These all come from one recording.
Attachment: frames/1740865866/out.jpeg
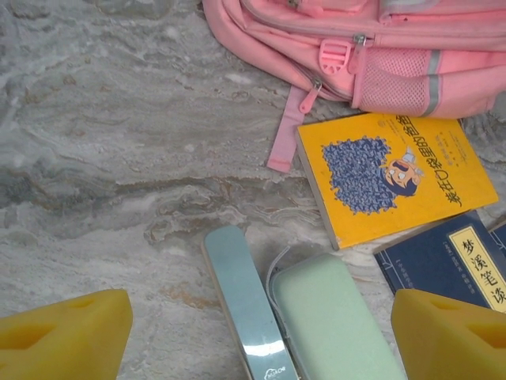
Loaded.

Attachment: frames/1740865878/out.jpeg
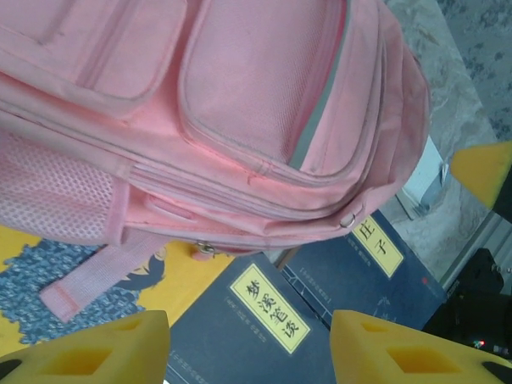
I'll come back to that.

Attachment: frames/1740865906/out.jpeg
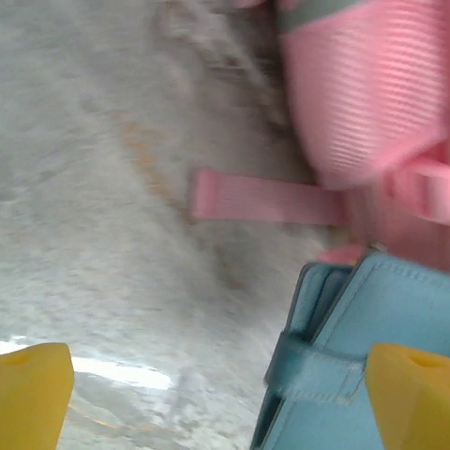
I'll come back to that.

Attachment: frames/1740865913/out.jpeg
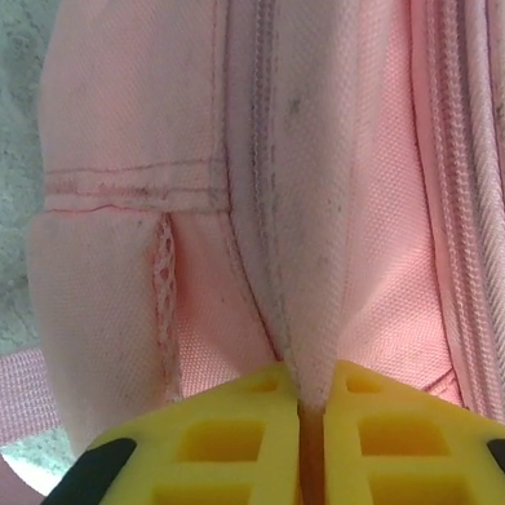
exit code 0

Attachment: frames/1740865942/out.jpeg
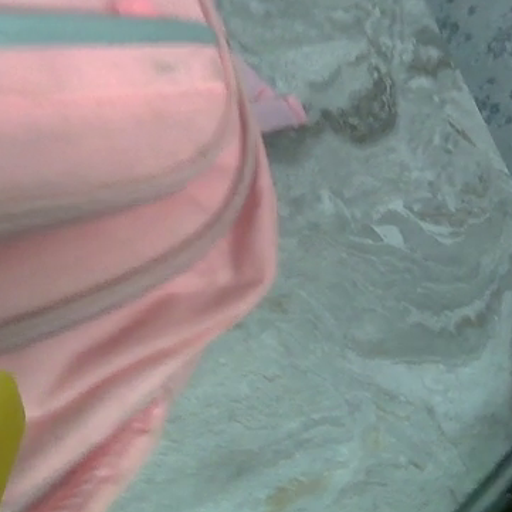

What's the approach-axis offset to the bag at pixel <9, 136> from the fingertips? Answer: 7.7 cm ahead.
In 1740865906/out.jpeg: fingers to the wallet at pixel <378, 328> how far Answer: Around 6.8 cm, I'd say.
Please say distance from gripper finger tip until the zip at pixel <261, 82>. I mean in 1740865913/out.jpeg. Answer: The gap is 5.5 cm.
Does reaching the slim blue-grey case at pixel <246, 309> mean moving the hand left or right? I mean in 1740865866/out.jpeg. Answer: My answer: left.
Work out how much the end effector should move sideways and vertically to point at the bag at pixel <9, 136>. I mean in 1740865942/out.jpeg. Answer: About 8.0 cm to the left and 1.9 cm up.
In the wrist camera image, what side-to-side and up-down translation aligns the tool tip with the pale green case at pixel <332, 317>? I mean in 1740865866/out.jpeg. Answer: About 6.1 cm to the right and 13.7 cm down.
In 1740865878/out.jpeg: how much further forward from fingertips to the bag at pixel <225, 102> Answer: 15.8 cm in the pointing direction.
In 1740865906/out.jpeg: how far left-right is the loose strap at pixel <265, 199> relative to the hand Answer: Just about 2.9 cm to the right.
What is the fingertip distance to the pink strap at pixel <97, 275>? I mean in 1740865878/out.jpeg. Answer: 17.7 cm from the fingertips.
